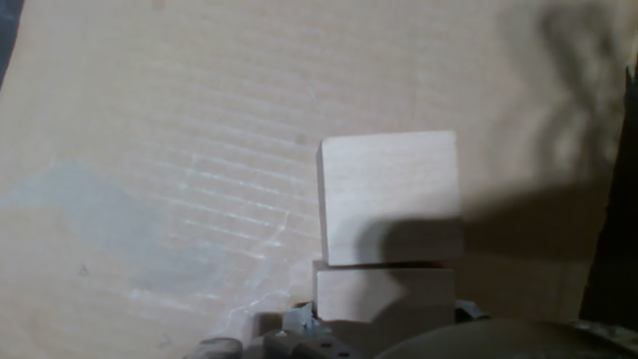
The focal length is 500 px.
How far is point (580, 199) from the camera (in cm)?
23.6
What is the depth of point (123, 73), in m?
0.24
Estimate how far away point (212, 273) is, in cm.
23.8
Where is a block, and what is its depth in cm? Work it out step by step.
Position in the image: (387, 173)
Edges: (320, 202), (459, 194)
Span in the image = √((459 − 320)² + (202 − 194)²) = 139 px
Physical span ≈ 5.2 cm
Distance from the camera = focal length × physical span / span in the image = 500 × 5.2 / 139 = 18.7 cm
